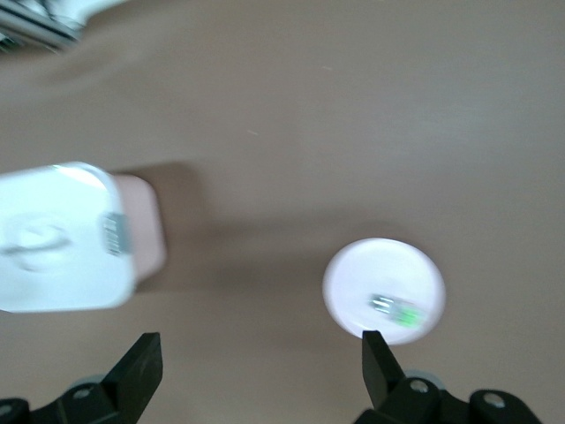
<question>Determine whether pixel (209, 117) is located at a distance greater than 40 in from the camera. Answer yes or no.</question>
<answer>No.</answer>
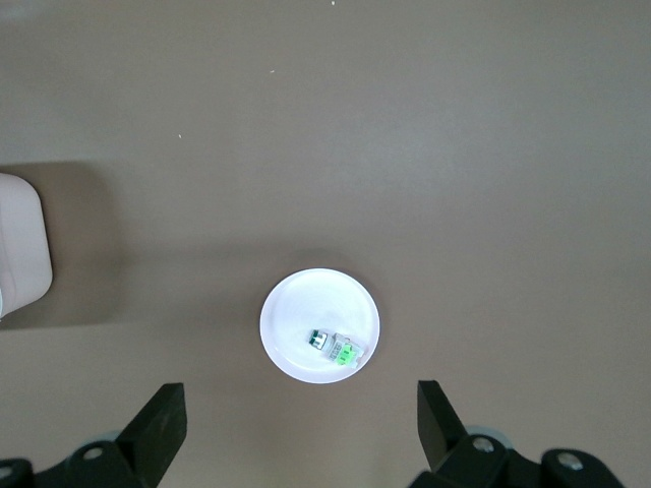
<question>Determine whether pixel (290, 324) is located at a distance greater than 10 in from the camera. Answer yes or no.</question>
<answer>Yes.</answer>
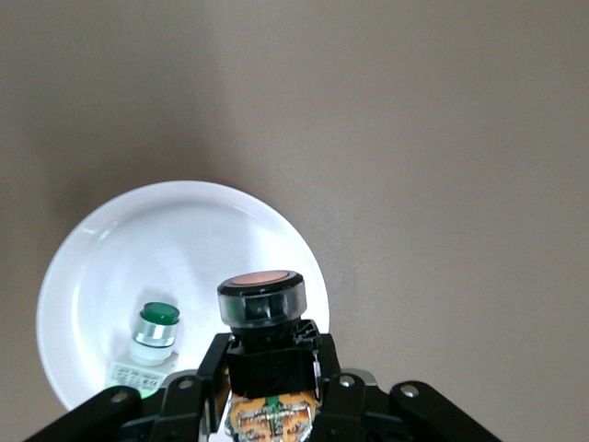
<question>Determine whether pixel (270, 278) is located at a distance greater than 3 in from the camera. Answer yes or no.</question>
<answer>Yes.</answer>
